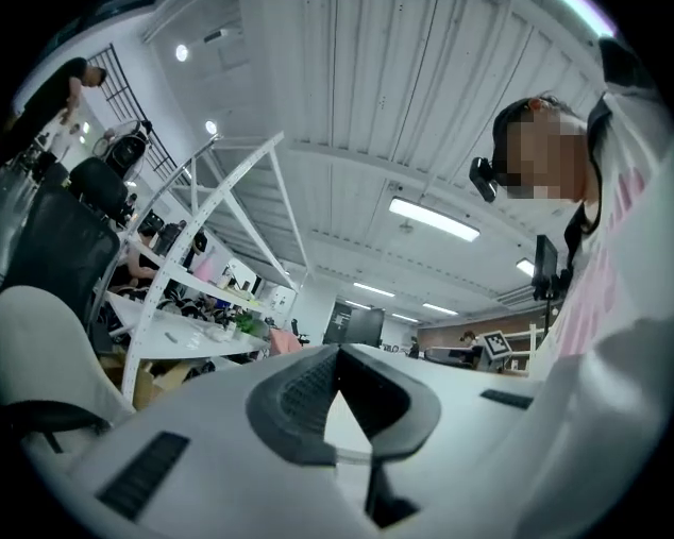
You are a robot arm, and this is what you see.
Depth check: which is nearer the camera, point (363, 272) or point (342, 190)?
Looks like point (342, 190).

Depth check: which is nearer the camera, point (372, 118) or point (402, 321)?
Looks like point (372, 118).

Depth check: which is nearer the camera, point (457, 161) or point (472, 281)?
Looks like point (457, 161).

